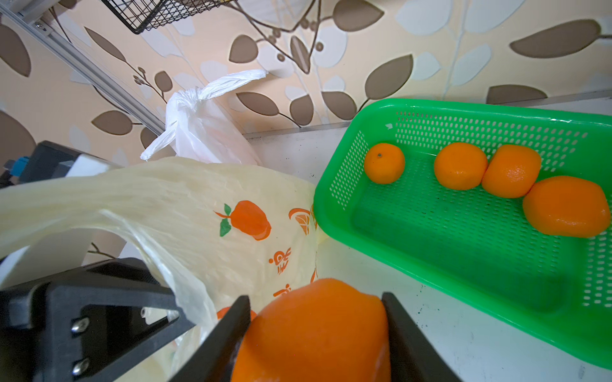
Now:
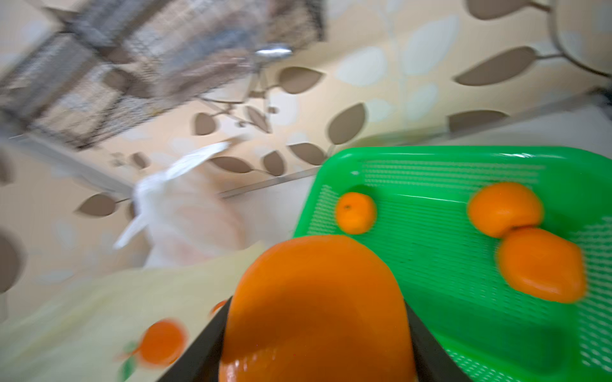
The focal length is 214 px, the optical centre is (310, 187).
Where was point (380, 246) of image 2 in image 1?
[404, 198]
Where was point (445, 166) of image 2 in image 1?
[487, 126]
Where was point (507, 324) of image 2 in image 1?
[517, 272]
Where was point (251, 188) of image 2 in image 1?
[272, 134]
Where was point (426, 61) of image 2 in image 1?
[490, 19]
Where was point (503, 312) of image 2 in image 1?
[514, 263]
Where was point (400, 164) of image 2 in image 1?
[441, 120]
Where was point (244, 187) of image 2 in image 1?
[264, 132]
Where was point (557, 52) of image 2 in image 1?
out of view
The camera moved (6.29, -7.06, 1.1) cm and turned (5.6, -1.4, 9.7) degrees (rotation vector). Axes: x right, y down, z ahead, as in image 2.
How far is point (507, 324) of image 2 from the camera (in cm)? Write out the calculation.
Same point in image 1: (517, 272)
Lens distortion: small, but non-square pixels can throw off triangulation
Estimated depth: about 26.3 cm
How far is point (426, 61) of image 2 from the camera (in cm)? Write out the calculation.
Same point in image 1: (490, 19)
Lens distortion: small, but non-square pixels can throw off triangulation
Estimated depth: about 34.2 cm
